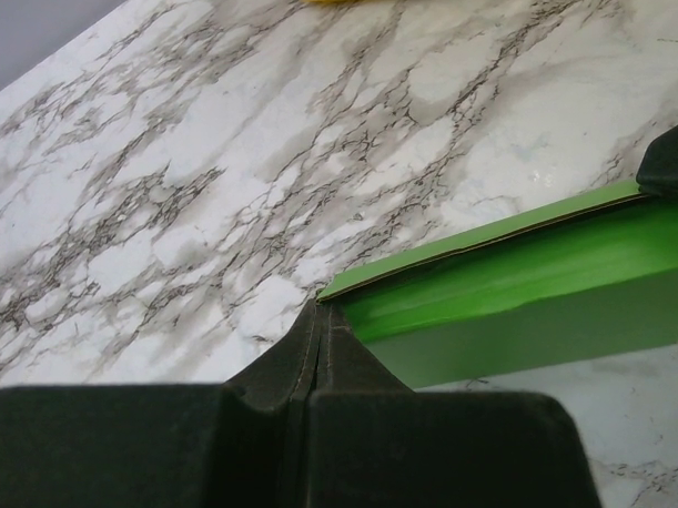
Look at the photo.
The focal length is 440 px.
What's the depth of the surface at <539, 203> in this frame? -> 227 millimeters
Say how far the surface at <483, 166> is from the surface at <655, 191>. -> 133 millimeters
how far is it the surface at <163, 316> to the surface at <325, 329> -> 203 millimeters
